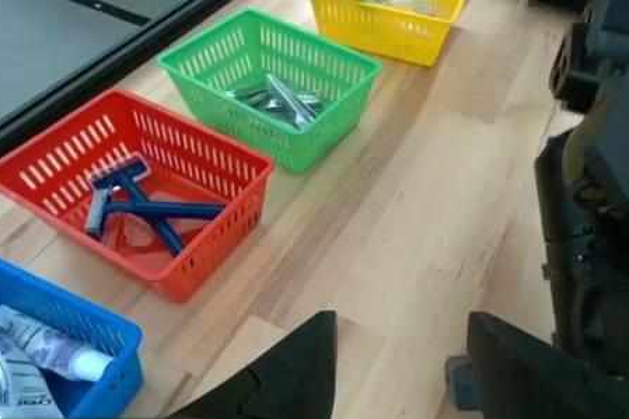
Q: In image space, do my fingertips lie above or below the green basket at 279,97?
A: below
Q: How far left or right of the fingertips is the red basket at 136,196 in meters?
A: left: 0.176 m
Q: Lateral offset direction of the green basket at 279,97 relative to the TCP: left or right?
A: left
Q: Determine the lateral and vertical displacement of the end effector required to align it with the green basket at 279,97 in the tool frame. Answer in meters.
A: left: 0.086 m / up: 0.051 m
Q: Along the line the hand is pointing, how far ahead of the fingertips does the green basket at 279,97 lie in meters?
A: 0.330 m
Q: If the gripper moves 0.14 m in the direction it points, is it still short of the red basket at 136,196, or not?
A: yes
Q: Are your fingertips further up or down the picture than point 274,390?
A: up
